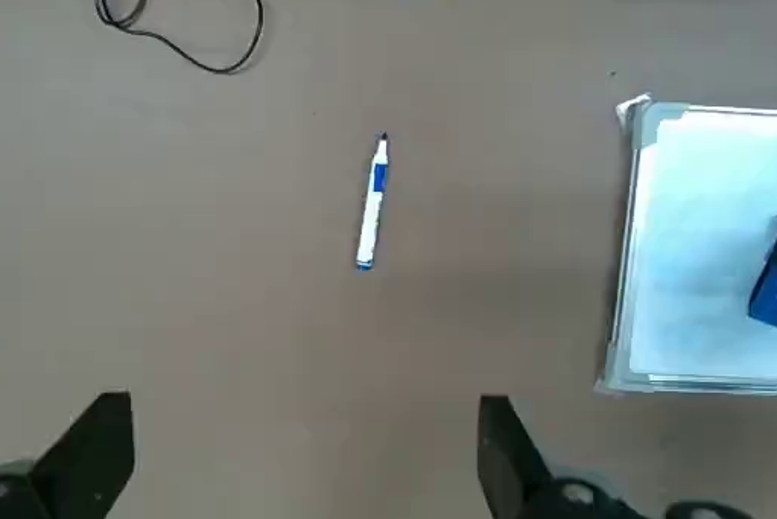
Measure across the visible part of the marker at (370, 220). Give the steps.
Actual span ≈ 13.9 cm
Endpoints: (363, 270), (384, 134)
Apparent span = √((384 − 363)² + (270 − 134)²) = 138 px
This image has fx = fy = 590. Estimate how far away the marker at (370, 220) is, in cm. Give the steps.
Depth = focal length × actual span / apparent span = 590 × 13.9 / 138 = 59.4 cm
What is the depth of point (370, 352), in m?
0.619
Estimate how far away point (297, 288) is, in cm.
61.2
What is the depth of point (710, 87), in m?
0.589
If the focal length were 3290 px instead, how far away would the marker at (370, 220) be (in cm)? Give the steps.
Depth = focal length × actual span / apparent span = 3290 × 13.9 / 138 = 331.4 cm
